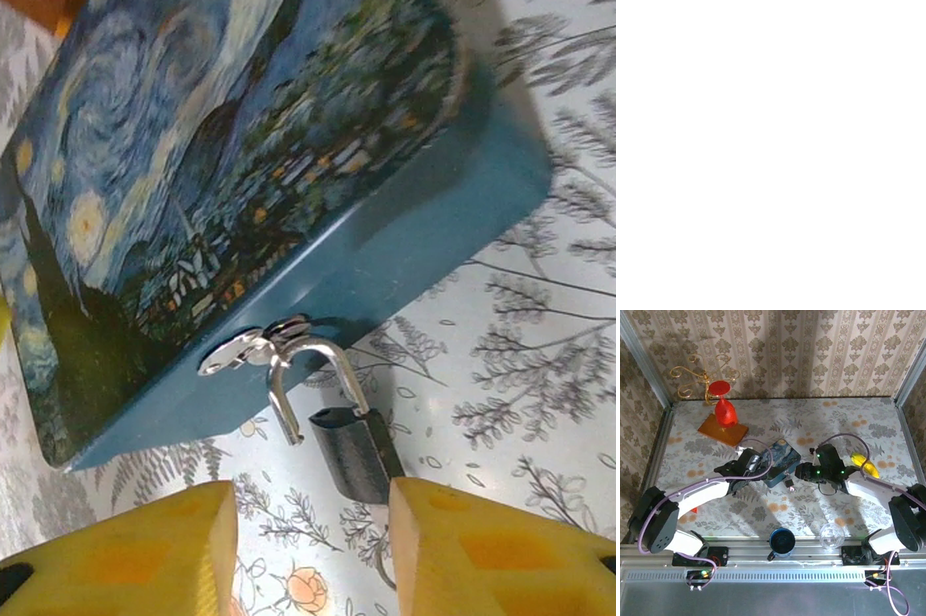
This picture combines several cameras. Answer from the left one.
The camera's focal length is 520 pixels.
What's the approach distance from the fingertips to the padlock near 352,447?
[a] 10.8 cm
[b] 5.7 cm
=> b
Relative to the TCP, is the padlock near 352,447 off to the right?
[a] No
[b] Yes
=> b
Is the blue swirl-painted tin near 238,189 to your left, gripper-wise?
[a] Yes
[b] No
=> a
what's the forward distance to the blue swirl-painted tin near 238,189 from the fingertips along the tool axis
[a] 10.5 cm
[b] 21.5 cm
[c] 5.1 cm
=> c
